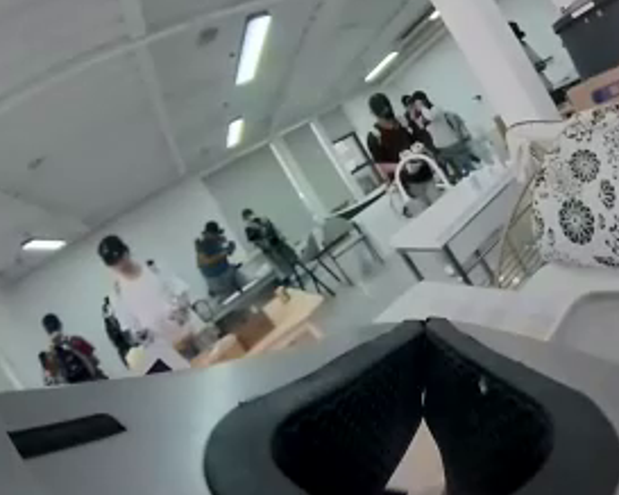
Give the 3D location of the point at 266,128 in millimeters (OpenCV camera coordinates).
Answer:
(-635, -1572, 4575)

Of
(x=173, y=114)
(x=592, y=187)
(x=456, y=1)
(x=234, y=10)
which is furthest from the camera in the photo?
(x=173, y=114)

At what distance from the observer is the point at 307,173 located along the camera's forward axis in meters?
4.82

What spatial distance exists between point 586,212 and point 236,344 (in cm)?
170.1

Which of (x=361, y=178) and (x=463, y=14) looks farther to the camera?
(x=361, y=178)

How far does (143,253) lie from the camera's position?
509.1 centimetres

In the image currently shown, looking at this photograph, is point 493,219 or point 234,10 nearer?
point 493,219

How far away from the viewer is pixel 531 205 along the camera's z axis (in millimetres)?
705

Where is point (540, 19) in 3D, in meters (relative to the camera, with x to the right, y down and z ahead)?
(3.006, -3.023, 3.193)

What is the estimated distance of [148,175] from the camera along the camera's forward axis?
480.4 cm

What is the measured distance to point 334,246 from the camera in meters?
4.40

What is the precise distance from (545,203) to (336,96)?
13.834ft

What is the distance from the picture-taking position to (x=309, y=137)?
482.0 centimetres

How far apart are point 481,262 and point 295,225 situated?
3.87 m

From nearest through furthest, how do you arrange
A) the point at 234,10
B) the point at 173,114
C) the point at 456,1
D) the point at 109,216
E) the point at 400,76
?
1. the point at 456,1
2. the point at 234,10
3. the point at 173,114
4. the point at 400,76
5. the point at 109,216

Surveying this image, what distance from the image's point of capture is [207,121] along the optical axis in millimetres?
4319

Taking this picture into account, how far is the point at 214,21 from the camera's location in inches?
94.87

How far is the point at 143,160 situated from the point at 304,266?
249.8 centimetres

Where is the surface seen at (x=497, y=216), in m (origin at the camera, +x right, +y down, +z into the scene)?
(0.835, -0.110, 1.386)

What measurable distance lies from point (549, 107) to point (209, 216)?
4.73 meters

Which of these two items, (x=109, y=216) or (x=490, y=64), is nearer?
(x=490, y=64)

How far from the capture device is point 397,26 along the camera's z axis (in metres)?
3.93

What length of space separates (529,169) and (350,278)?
139.88 inches
